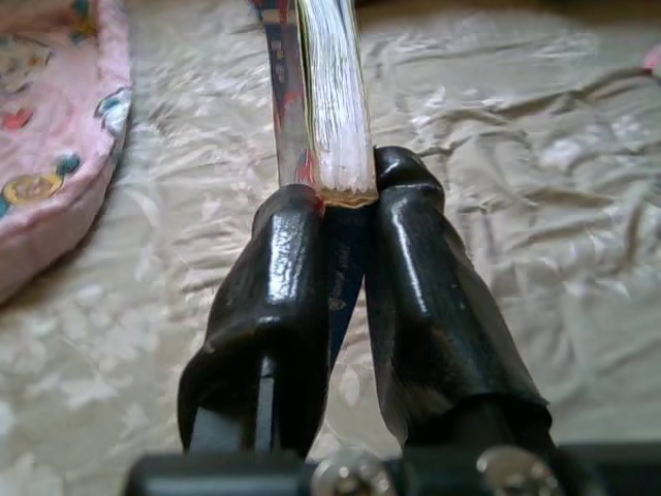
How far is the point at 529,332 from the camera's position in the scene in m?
0.435

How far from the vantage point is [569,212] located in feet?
1.755

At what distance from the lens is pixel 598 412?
1.247 ft

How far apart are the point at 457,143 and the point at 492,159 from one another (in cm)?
6.1

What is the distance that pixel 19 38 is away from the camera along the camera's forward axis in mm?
870

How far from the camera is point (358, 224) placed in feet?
0.269

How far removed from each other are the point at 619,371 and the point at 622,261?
0.144 metres

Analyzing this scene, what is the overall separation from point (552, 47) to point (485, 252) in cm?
54.6

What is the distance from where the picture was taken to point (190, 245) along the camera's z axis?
539 millimetres

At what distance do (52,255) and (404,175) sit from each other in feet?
1.815

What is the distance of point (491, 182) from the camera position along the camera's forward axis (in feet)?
1.902

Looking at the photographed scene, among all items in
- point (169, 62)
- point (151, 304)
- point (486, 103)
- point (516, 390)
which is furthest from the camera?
point (169, 62)

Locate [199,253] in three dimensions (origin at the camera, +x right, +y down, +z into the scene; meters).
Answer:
(-0.164, 0.011, 0.529)

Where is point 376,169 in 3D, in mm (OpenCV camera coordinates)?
(10, -16, 86)

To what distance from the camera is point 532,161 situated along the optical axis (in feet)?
1.981

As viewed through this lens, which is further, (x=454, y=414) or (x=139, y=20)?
(x=139, y=20)

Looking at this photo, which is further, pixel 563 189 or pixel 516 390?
pixel 563 189

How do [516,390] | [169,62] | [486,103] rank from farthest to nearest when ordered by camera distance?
[169,62], [486,103], [516,390]

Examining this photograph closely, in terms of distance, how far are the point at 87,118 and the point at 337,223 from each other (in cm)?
75.0

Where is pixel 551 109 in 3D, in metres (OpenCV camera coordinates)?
(0.374, -0.227, 0.679)

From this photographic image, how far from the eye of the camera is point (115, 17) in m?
0.863

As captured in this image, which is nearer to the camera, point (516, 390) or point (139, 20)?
point (516, 390)

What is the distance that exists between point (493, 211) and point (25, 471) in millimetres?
580
